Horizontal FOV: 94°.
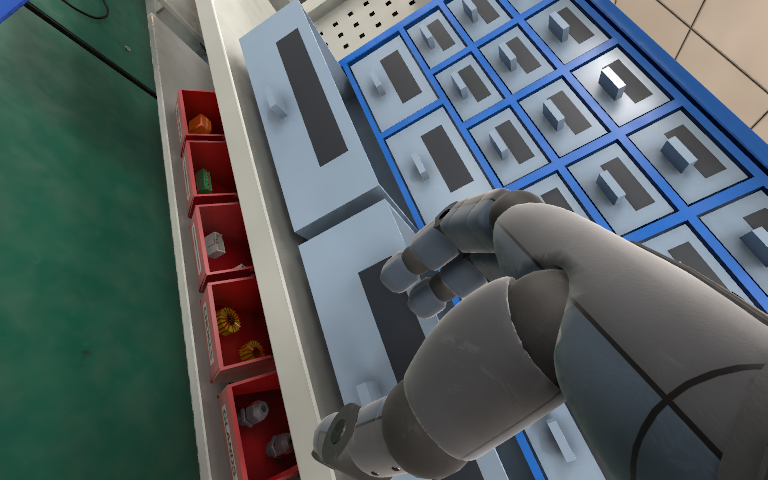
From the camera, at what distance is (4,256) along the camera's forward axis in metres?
0.422

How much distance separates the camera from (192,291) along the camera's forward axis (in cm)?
42.9

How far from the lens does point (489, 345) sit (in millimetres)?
68

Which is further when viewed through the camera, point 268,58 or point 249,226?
point 268,58

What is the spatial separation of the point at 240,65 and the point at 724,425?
17.33 inches

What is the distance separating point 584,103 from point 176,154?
53.0cm

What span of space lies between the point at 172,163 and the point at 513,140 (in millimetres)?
459

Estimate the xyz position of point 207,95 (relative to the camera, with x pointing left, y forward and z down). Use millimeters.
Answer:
(282, 568, -231)

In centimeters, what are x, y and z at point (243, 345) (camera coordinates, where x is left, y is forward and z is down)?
(17.8, 45.2, 13.4)

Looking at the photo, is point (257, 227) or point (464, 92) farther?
point (464, 92)

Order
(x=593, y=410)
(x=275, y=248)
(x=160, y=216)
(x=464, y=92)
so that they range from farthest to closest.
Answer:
1. (x=160, y=216)
2. (x=464, y=92)
3. (x=275, y=248)
4. (x=593, y=410)

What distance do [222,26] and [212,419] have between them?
418 millimetres

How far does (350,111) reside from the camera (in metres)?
0.469

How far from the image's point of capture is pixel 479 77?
363 mm

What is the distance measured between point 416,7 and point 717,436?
802 mm

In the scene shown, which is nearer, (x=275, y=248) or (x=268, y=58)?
(x=275, y=248)

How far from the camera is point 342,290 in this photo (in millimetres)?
234

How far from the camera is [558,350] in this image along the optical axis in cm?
6.0

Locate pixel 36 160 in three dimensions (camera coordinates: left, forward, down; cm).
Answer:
(50.0, 51.2, -11.4)

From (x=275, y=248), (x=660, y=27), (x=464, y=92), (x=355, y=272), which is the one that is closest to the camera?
(x=355, y=272)

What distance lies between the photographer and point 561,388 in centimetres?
6.1

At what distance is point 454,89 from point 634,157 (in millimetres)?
178

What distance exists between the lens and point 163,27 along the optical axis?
67.5cm
